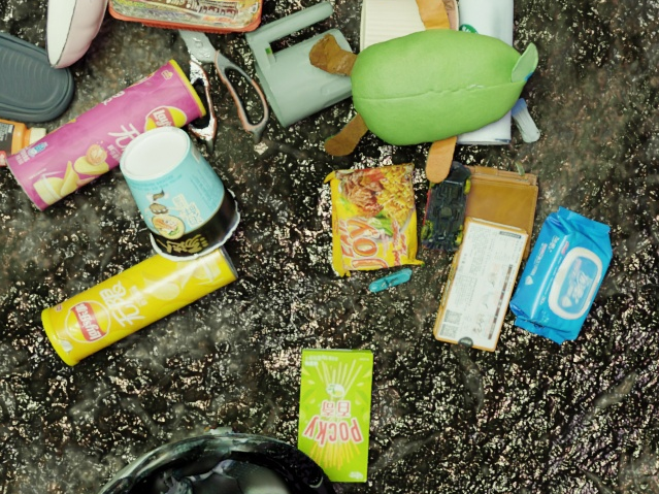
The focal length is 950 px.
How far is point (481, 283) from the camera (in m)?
1.119
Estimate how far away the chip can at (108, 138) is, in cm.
104.3
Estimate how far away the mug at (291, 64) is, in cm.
107.5
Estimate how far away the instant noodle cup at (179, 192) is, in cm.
103.4
